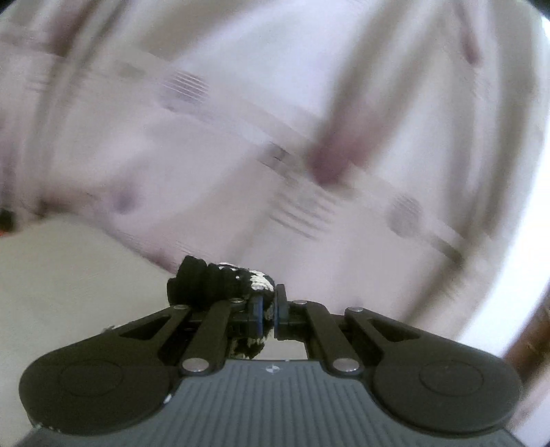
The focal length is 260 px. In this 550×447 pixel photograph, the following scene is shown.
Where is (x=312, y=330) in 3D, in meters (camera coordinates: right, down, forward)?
(0.014, 0.035, 0.082)

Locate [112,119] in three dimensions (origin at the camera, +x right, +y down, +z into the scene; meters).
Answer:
(-0.301, -0.203, 0.388)

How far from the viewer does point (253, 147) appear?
43.4 cm

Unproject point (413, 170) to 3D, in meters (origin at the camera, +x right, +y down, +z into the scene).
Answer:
(0.262, -0.106, 0.422)

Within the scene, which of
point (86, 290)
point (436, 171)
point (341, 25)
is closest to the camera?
point (86, 290)

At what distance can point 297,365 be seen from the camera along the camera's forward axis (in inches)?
2.42

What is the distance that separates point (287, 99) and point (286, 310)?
1.311 ft

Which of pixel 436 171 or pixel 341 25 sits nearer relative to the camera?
pixel 341 25

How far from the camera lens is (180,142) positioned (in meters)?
0.43

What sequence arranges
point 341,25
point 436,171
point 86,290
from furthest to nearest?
1. point 436,171
2. point 341,25
3. point 86,290

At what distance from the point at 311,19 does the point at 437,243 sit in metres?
0.52

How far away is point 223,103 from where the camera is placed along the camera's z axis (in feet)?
1.36

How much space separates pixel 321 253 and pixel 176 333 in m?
0.42

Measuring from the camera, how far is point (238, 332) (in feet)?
0.31

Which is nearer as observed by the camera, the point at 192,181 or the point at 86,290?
the point at 86,290

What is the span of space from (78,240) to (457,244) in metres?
0.78

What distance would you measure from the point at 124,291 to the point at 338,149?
40.3 cm

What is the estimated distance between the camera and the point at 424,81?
0.35m

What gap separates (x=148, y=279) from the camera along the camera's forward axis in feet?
1.36

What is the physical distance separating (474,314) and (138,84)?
961mm

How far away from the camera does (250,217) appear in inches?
17.88

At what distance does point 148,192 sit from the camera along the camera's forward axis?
0.47m
